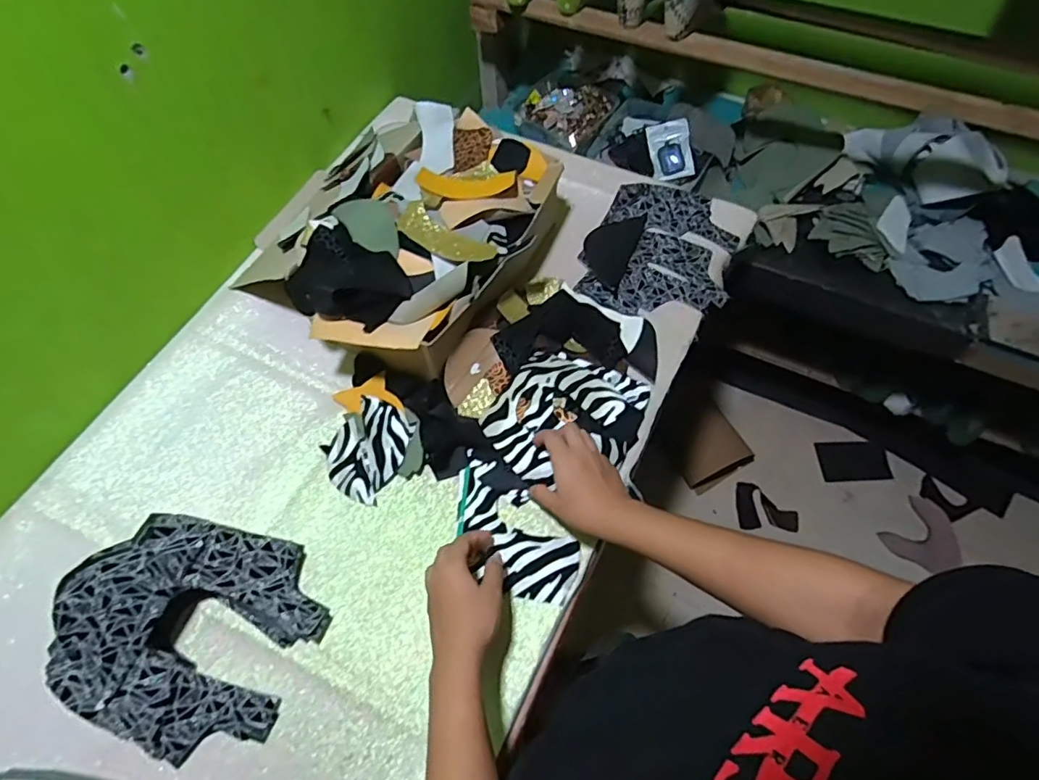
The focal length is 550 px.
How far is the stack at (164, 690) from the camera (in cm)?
51.2
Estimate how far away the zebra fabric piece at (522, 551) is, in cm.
58.7
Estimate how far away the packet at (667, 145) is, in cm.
95.1
